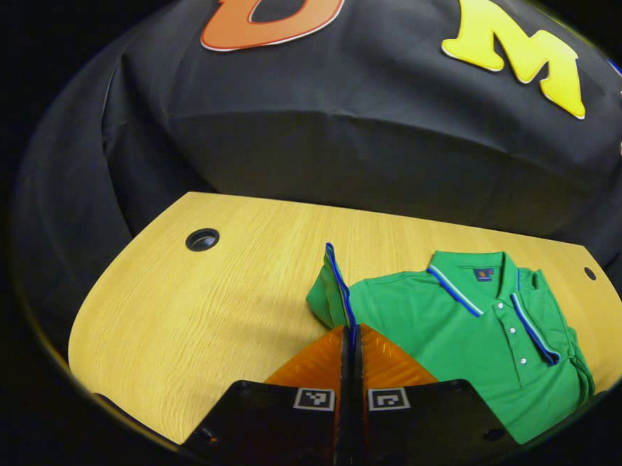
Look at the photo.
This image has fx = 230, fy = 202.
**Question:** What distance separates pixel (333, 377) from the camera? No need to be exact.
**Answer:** It's about 3 in away.

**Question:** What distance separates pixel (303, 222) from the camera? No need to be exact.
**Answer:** It's about 14 in away.

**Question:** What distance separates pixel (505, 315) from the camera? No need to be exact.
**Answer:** It's about 7 in away.

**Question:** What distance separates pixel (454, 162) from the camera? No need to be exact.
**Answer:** It's about 11 in away.

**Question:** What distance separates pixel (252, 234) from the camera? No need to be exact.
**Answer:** It's about 13 in away.

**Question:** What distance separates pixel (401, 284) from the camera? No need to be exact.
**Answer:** It's about 10 in away.

